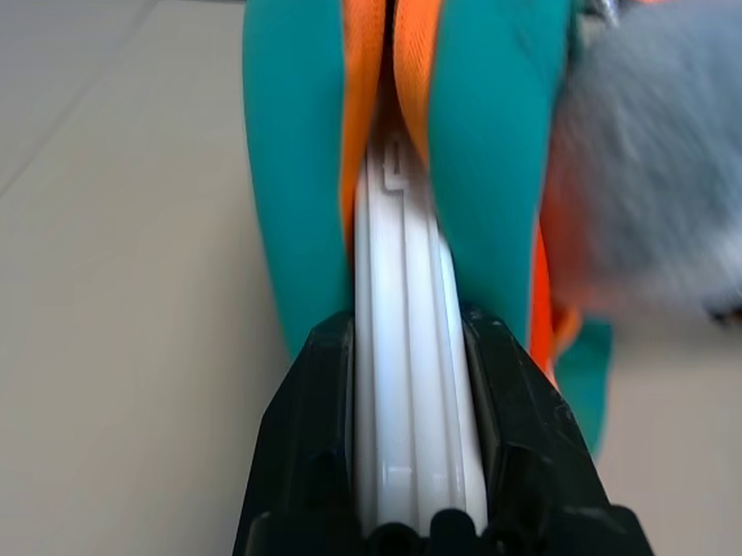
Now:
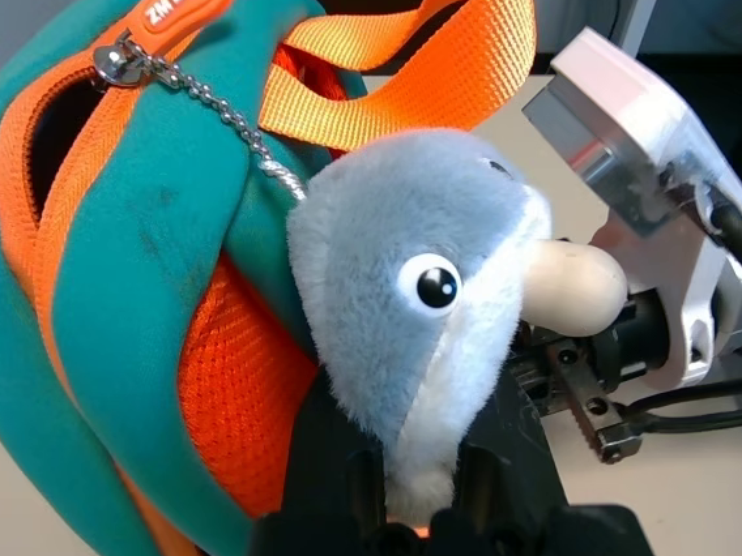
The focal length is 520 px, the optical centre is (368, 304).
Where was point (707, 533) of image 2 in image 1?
out of view
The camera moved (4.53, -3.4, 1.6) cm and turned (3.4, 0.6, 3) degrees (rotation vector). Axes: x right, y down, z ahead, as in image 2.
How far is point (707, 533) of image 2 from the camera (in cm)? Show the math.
Match in image 1: out of view, so can't triangulate
Estimated depth ~ 27.7 cm
